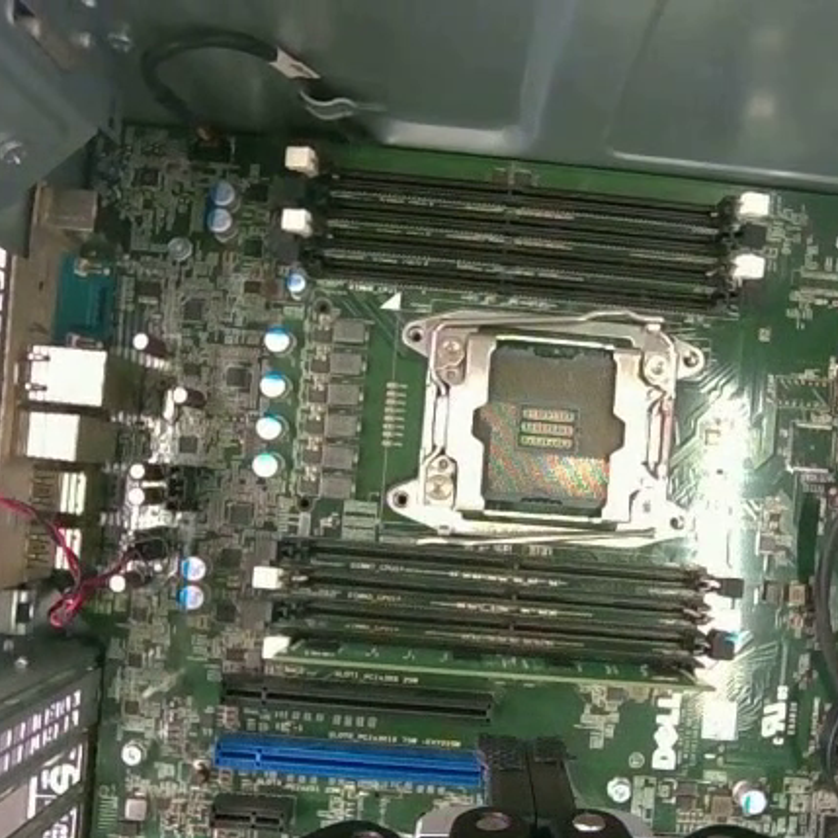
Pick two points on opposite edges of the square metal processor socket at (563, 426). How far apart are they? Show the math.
Physical size ≈ 8.6 cm
Edges: (424, 413), (673, 437)
Size in pixels = √((673 − 424)² + (437 − 413)²) = 250 px
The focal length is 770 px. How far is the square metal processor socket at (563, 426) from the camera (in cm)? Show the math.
Depth = focal length × physical size / size in pixels = 770 × 8.6 / 250 = 26.5 cm
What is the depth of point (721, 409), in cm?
26.9
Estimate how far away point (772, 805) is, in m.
0.269
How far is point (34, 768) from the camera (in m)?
0.223
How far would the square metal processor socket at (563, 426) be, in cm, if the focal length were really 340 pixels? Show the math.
Depth = focal length × physical size / size in pixels = 340 × 8.6 / 250 = 11.7 cm
